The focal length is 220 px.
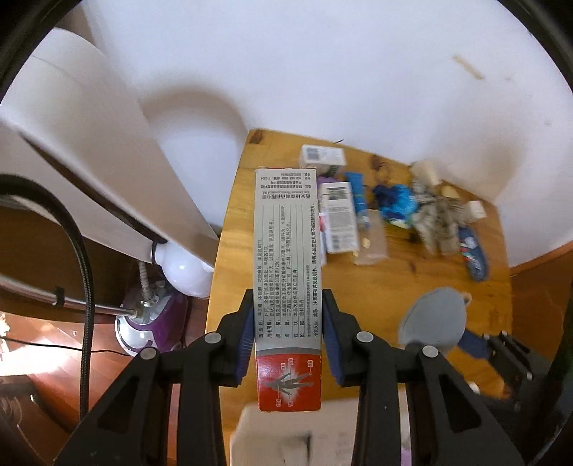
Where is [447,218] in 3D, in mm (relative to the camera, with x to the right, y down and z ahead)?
(289, -38, 314)

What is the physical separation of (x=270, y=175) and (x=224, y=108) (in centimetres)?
26.0

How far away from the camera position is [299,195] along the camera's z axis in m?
0.12

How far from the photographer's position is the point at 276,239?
11.2cm

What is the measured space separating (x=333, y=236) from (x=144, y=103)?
14.90 inches

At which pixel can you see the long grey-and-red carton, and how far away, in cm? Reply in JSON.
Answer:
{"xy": [287, 258], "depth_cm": 11.0}

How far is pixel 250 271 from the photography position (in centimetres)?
26.0

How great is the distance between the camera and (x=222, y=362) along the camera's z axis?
6.8 centimetres

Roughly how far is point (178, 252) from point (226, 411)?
446 mm

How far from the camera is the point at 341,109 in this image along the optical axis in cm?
28.0

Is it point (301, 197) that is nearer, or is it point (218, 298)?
point (301, 197)

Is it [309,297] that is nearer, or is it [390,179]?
[309,297]

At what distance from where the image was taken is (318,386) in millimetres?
90

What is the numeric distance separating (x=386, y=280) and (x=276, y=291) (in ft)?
0.76

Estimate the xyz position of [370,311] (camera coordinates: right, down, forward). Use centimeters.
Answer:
(11.1, 9.4, 26.5)

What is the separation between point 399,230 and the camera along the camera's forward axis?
312 millimetres

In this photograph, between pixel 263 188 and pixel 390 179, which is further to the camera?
pixel 390 179

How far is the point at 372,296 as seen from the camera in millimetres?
272
